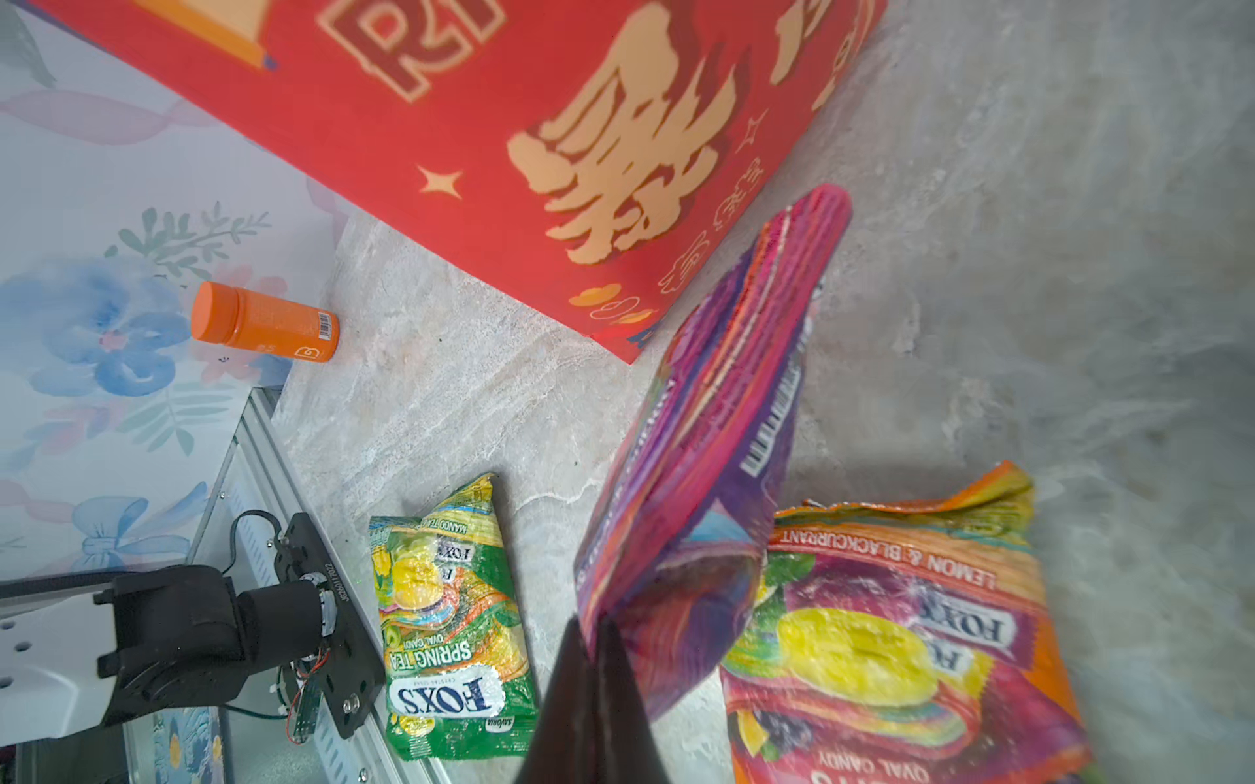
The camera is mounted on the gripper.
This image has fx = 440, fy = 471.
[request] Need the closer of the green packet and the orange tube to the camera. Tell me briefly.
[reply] Going with the green packet.
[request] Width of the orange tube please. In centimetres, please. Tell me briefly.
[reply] Probably around 4.9 cm.
